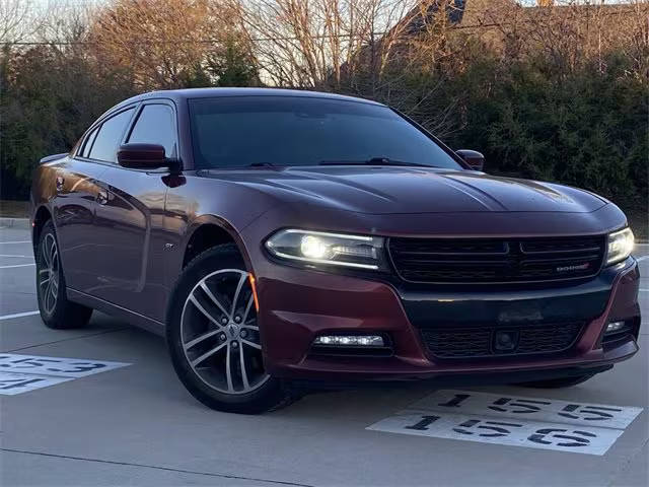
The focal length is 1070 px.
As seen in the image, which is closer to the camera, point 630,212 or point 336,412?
point 336,412

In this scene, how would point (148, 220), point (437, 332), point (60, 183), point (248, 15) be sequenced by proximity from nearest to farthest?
1. point (437, 332)
2. point (148, 220)
3. point (60, 183)
4. point (248, 15)

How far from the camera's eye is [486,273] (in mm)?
4691

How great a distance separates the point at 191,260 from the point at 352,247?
1181 mm

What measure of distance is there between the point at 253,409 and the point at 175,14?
85.5 ft

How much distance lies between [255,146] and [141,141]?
3.46 feet

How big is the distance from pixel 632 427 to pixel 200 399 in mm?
2036

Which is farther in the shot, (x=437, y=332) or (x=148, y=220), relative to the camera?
(x=148, y=220)

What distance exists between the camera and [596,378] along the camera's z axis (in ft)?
20.1

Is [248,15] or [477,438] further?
[248,15]

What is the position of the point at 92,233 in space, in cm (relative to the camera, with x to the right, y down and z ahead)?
(-144, -6, 668)

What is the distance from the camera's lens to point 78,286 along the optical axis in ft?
23.1

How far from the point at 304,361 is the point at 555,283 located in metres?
1.19

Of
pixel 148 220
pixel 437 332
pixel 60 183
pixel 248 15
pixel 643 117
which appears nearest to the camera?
pixel 437 332

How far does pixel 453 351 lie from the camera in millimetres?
4688

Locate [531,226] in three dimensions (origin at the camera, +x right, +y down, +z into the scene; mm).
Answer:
(927, -75, 4805)

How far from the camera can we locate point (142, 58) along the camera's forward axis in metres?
29.8

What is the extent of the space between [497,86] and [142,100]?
19.3 meters

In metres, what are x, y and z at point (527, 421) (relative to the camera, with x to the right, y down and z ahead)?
(0.96, 0.84, 5.07)

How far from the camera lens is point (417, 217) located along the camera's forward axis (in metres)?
4.69

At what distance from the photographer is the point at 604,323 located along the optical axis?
4.96m

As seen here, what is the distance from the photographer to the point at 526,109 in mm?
24453

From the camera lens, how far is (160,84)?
29.4 metres
